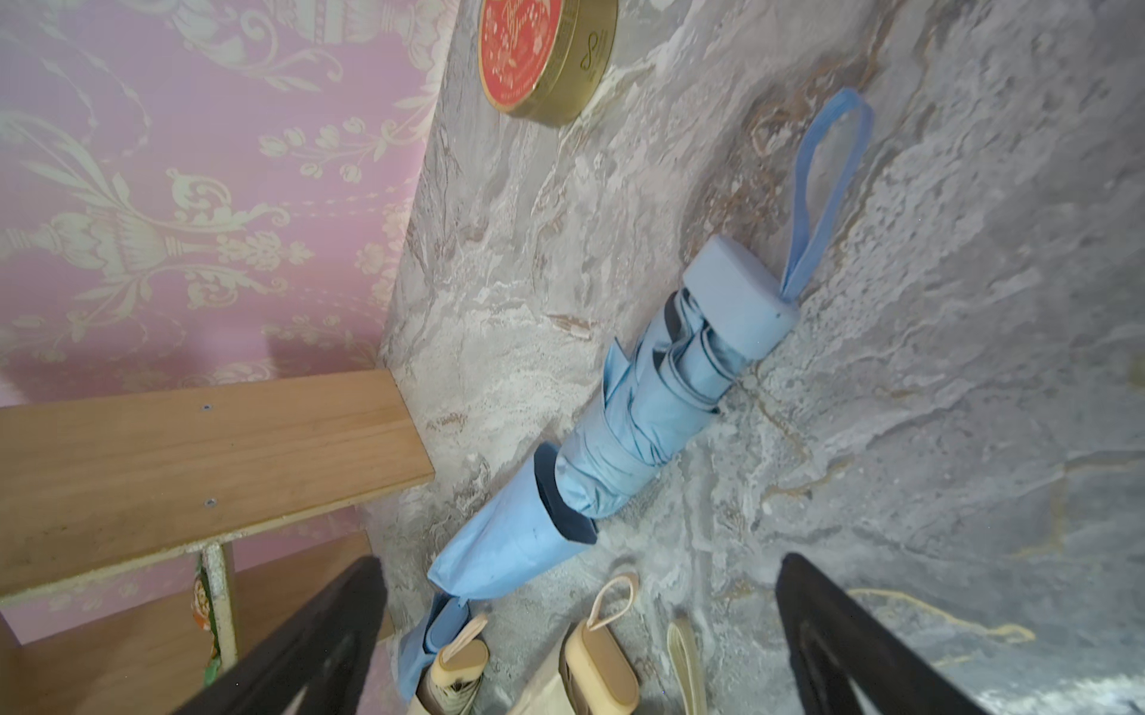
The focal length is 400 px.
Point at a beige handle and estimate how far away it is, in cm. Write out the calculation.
Position in the image: (474, 627)
Opposite edges: (440, 661), (487, 615)
Size in the image = √((487 - 440)² + (661 - 615)²) = 66 px
Actual size ≈ 6.2 cm
Depth = focal length · actual size / size in the image = 400 · 6.2 / 66 = 37.6 cm
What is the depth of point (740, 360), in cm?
16.6
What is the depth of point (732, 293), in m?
0.157
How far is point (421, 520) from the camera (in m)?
0.552
